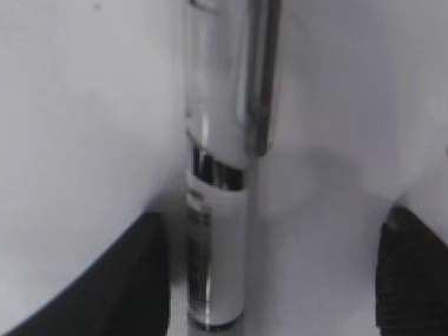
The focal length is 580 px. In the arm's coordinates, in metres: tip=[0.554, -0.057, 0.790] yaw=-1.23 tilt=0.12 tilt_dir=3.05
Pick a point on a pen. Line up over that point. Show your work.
Pen: at (221, 143)
Spot straight below the gripper: (270, 228)
Gap right in the picture ≈ -0.008 m
Gap up in the picture ≈ 0.028 m
Picture right, in the arm's axes = (cos(yaw), sin(yaw)) = (cos(-1.23), sin(-1.23)) = (0.334, -0.942)
Picture up, in the arm's axes = (-sin(yaw), cos(yaw)) = (0.942, 0.334)
Move = gap right × picture right + gap up × picture up = -0.008 × (0.334, -0.942) + 0.028 × (0.942, 0.334) = (0.024, 0.017) m
New position = tip + move = (0.554, -0.057) + (0.024, 0.017) = (0.578, -0.040) m
Length of the move = √(0.024² + 0.017²) = 0.029 m
Lined up to begin with (within 0.02 m)? 0.029 ≥ 0.02, so no
